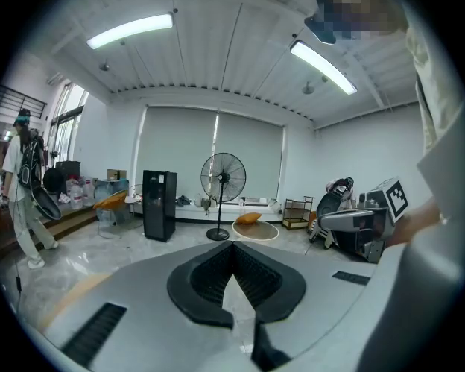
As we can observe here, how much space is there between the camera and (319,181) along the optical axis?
107.10 inches

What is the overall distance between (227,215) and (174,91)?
313.8 centimetres

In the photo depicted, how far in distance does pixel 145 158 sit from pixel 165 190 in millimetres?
1465

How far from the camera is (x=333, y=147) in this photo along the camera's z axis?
7.381ft

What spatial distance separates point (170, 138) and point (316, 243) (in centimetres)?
382.3

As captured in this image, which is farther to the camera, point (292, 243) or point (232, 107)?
point (232, 107)

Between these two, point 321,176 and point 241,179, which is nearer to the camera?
point 241,179

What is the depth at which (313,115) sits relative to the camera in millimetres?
2299

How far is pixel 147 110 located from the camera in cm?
205.3

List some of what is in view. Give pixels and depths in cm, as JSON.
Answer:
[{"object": "black cabinet", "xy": [159, 204], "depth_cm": 148.7}, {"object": "pedestal fan", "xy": [223, 180], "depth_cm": 181.8}]

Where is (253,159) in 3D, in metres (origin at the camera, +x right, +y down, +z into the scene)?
(0.527, -0.647, 2.694)

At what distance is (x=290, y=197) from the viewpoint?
2.809m

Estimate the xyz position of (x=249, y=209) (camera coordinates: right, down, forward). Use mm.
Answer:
(393, 563, 2585)

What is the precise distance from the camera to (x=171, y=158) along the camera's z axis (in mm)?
2343

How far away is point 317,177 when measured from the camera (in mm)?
2792

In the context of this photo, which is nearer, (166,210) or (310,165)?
(166,210)

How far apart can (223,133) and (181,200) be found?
1831 mm

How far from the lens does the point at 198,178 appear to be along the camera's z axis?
98.90 inches
